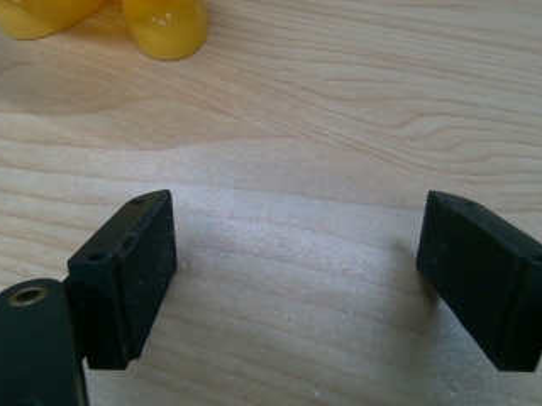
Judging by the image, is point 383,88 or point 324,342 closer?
point 324,342

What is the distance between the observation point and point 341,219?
11.2 cm

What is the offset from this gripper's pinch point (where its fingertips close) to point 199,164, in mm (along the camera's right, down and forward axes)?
(-31, -19, 8)

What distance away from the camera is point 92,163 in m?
0.120

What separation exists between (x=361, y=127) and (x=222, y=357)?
86mm

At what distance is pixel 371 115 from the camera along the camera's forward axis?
13.1cm

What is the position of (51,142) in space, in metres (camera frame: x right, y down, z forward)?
(-0.075, -0.020, 0.124)

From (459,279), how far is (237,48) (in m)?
0.117

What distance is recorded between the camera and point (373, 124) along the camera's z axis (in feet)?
0.423

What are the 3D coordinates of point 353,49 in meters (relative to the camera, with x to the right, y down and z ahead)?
(0.033, -0.062, 0.148)

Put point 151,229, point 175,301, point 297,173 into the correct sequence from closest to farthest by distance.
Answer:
point 151,229 → point 175,301 → point 297,173

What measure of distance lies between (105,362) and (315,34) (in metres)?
0.139

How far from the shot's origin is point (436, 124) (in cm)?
13.0

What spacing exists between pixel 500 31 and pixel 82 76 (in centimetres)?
17.1

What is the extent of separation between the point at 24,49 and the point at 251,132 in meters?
0.101

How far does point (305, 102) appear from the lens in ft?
0.438

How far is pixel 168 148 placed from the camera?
123mm

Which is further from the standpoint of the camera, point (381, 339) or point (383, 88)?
point (383, 88)

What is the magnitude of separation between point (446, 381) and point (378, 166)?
0.064 metres

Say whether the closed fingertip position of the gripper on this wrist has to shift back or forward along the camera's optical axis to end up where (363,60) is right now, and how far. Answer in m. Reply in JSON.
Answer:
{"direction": "forward", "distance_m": 0.032}

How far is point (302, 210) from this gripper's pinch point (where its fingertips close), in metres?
0.005

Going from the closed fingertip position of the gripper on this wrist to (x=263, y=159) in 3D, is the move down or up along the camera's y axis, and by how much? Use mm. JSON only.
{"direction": "up", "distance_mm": 21}

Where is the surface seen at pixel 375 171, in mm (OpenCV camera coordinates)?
(34, -10, 120)

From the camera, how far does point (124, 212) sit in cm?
8.0

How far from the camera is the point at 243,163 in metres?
0.121

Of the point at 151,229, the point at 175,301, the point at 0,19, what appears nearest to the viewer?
the point at 151,229

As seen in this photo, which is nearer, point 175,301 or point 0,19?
point 175,301
